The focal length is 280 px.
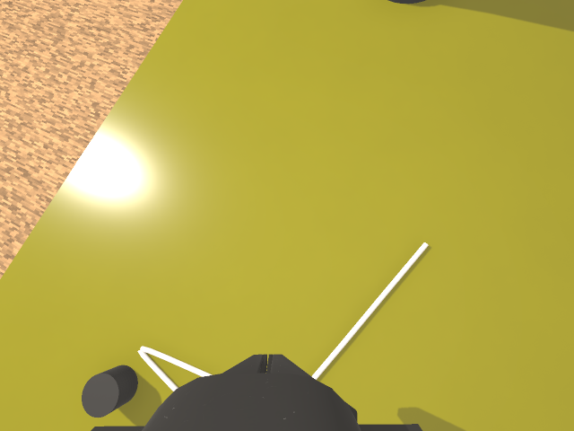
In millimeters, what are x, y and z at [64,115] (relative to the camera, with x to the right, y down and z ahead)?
(-1051, -472, 1341)

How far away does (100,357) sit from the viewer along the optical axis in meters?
0.25

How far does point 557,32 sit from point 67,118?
1691 millimetres

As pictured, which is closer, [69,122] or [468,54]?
[468,54]

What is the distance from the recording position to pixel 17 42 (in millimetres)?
1486

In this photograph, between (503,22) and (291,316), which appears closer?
(291,316)

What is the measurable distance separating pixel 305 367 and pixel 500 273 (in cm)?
18.0

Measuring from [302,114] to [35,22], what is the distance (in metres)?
2.04

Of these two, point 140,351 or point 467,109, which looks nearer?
point 140,351

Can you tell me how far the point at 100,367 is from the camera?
0.824ft

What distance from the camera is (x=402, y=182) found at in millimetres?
262

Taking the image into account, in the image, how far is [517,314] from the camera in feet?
0.74

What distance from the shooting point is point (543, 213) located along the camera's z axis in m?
0.24

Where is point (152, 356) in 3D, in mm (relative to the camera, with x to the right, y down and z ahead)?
(-117, 124, 249)

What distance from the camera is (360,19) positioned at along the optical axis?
31.1 centimetres

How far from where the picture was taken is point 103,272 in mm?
272

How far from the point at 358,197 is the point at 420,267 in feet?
0.26
